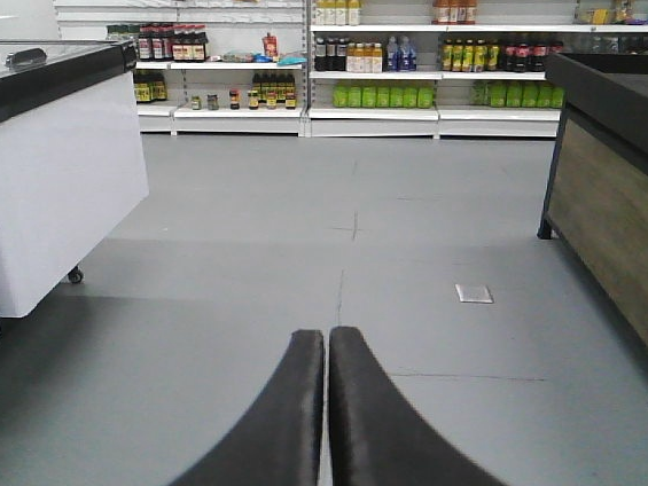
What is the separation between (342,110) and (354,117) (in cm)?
13.1

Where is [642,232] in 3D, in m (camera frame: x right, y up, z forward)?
(0.849, 0.030, 1.528)

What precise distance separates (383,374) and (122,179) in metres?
1.788

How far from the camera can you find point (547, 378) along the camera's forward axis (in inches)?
61.85

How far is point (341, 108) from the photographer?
3.946 metres

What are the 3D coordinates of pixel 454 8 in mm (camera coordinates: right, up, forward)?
(840, 1513, 3638)

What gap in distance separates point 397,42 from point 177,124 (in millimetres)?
1599

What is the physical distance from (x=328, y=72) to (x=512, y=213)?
1742mm

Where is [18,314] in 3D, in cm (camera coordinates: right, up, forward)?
(-67.1, -15.8, 126.2)

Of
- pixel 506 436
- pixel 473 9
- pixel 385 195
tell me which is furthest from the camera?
pixel 473 9

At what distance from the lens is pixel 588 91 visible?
1742 millimetres

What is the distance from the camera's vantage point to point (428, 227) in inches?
98.58

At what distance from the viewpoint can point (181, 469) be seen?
1.298m

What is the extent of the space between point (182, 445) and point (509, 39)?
135.16 inches

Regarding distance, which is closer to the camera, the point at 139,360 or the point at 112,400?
the point at 112,400

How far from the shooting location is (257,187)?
9.767ft

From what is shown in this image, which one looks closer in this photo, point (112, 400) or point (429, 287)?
point (112, 400)

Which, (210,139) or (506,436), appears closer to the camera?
(506,436)

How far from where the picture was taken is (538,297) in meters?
1.958

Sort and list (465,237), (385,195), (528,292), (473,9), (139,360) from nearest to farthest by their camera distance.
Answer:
(139,360) → (528,292) → (465,237) → (385,195) → (473,9)

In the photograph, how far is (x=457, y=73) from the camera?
3722 millimetres

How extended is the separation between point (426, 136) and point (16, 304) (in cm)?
306.2

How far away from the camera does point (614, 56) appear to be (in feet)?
6.955
